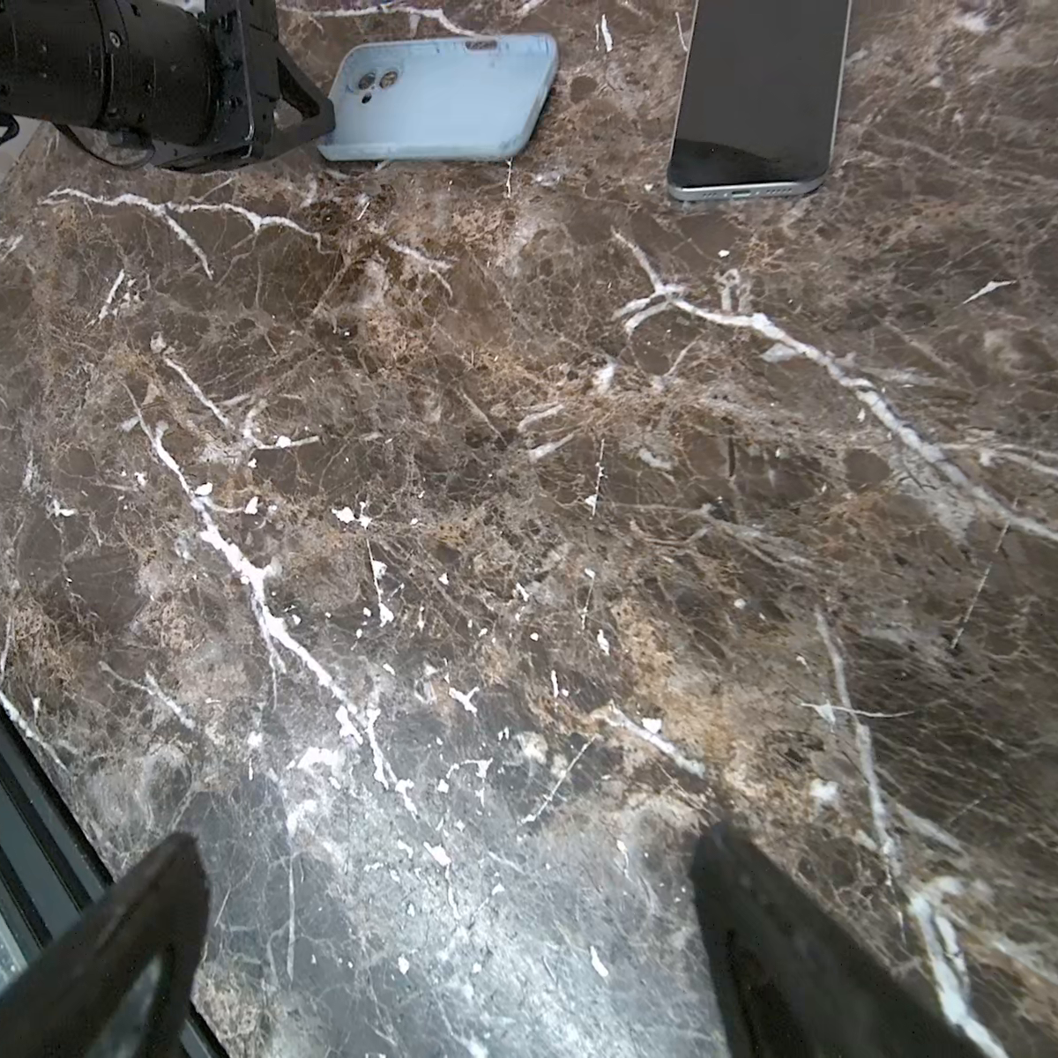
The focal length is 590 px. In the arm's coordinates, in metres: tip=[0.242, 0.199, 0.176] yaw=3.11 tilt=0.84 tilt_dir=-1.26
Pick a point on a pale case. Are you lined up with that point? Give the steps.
Pale case: pixel (439, 100)
Going straight down, the gripper lands at: (589, 779)
Gap right in the picture ≈ -0.062 m
Gap up in the picture ≈ 0.363 m
Picture right, in the arm's axes = (cos(yaw), sin(yaw)) = (cos(3.11), sin(3.11)) = (-1.000, 0.032)
Picture up, in the arm's axes = (-sin(yaw), cos(yaw)) = (-0.032, -1.000)
Move = gap right × picture right + gap up × picture up = -0.062 × (-1.000, 0.032) + 0.363 × (-0.032, -1.000) = (0.050, -0.365) m
Goal = tip + move = (0.242, 0.199) + (0.050, -0.365) = (0.292, -0.166) m
Length of the move = √(0.050² + (-0.365)²) = 0.368 m
Lined up (within 0.02 m)? 0.368 ≥ 0.02, so no
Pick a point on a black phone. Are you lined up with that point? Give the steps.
Black phone: pixel (756, 92)
Going straight down, the gripper lands at: (589, 779)
Gap right in the picture ≈ 0.104 m
Gap up in the picture ≈ 0.292 m
Picture right, in the arm's axes = (cos(yaw), sin(yaw)) = (cos(3.11), sin(3.11)) = (-1.000, 0.032)
Picture up, in the arm's axes = (-sin(yaw), cos(yaw)) = (-0.032, -1.000)
Move = gap right × picture right + gap up × picture up = 0.104 × (-1.000, 0.032) + 0.292 × (-0.032, -1.000) = (-0.113, -0.289) m
Goal = tip + move = (0.242, 0.199) + (-0.113, -0.289) = (0.129, -0.090) m
Length of the move = √((-0.113)² + (-0.289)²) = 0.310 m
Lined up (within 0.02 m)? 0.310 ≥ 0.02, so no
